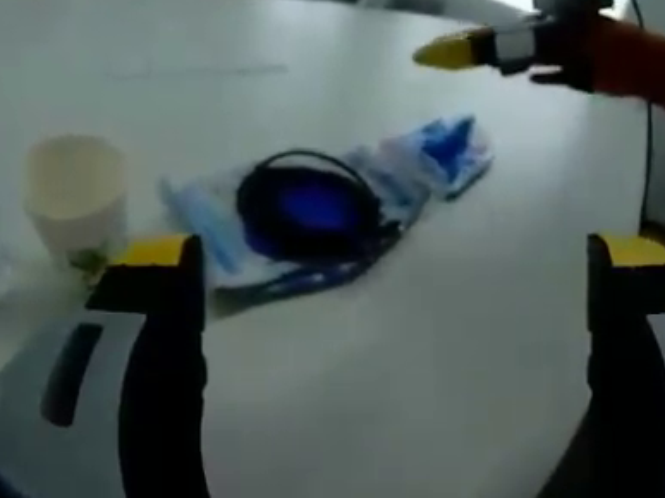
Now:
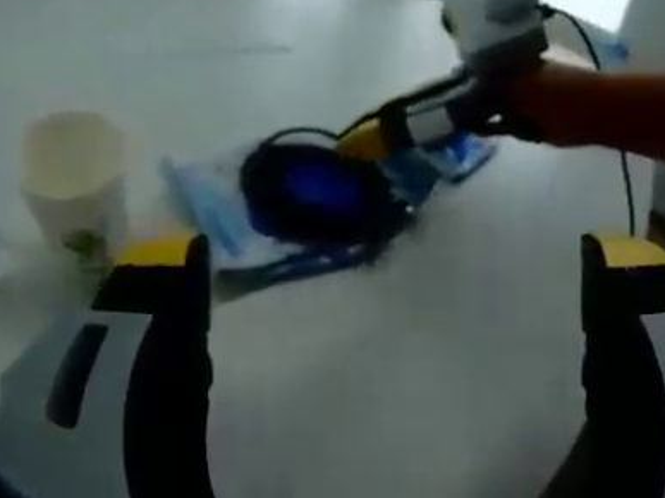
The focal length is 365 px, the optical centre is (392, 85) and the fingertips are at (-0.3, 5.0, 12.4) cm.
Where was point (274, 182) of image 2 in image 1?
[269, 204]
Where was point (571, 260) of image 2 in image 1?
[566, 271]
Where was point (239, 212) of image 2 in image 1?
[236, 232]
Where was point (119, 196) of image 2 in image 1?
[120, 218]
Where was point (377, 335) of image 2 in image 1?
[370, 349]
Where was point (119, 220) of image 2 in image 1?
[120, 240]
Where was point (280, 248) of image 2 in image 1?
[275, 267]
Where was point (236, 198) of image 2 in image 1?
[233, 219]
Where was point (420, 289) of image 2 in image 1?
[413, 304]
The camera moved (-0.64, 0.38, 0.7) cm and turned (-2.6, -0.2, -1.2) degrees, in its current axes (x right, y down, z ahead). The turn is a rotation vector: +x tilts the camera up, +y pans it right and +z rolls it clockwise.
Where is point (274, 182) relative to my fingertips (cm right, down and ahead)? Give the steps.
Same point in image 1: (269, 204)
Lens distortion: too large to triangulate
Estimated depth ≈ 25.6 cm
Right of the camera ≈ -8.9 cm
Down from the camera ≈ 7.3 cm
From the fingertips = (right, down, depth) − fingertips = (-8.9, 7.3, 25.6) − (-0.3, 5.0, 12.4) = (-8.6, 2.3, 13.2) cm
Between the fingers? no
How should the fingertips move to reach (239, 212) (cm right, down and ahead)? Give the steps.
Same point in image 1: (236, 232)
Lens distortion: too large to triangulate
Estimated depth ≈ 22.6 cm
Right of the camera ≈ -10.6 cm
Down from the camera ≈ 8.8 cm
From the fingertips = (right, down, depth) − fingertips = (-10.6, 8.8, 22.6) − (-0.3, 5.0, 12.4) = (-10.3, 3.8, 10.2) cm
Between the fingers? no
